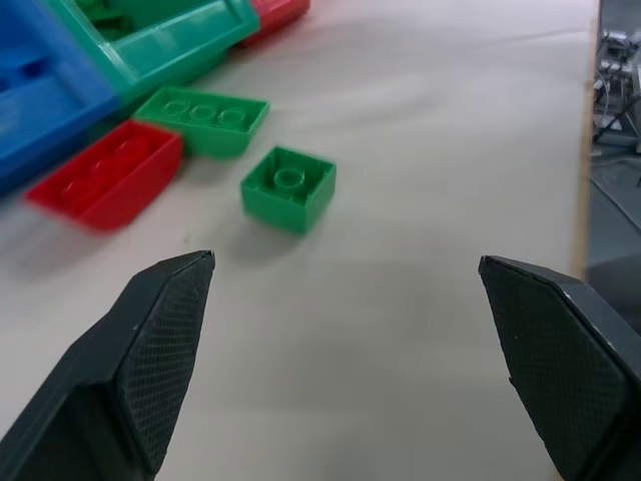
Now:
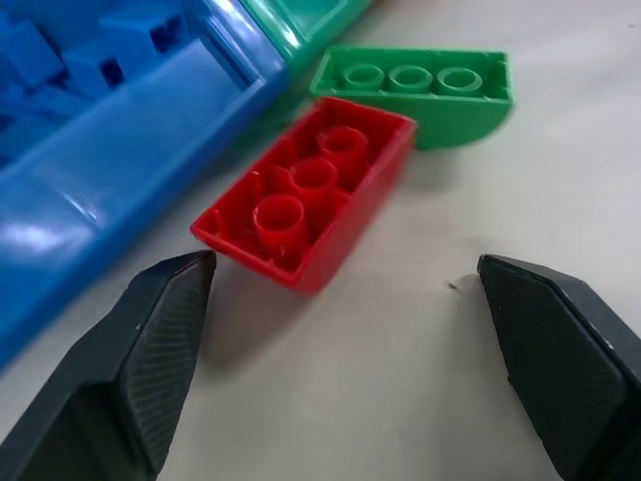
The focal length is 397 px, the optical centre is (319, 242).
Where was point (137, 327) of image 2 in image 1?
on the gripper
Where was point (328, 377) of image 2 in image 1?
[105, 257]
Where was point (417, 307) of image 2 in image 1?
[171, 229]
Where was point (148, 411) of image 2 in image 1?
on the gripper
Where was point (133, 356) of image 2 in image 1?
on the gripper
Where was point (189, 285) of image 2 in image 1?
on the gripper
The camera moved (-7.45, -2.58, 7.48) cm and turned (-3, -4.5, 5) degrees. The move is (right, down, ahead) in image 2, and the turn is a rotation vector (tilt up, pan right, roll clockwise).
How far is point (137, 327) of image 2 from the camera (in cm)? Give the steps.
Match in image 1: it moves with the camera, so can't triangulate
Estimated depth ≈ 6.4 cm
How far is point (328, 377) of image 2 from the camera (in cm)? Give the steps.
Match in image 1: (105, 257)
Lens distortion: small
Corrected for the turn = (105, 257) rotated by (3, 4.5, -5) degrees = (145, 253)
Disparity in x = 145 - 328 = -183 px
Pixels from centre = 145 - 319 = -174 px
Depth = (focal length · move right - pixels from centre · move ahead) / disparity = (397 · (-7.45) - (-174) · 7.48) / (-183) = (-2957.65 - (-1301.52)) / (-183) = -1656.13 / (-183) = 9.0 cm
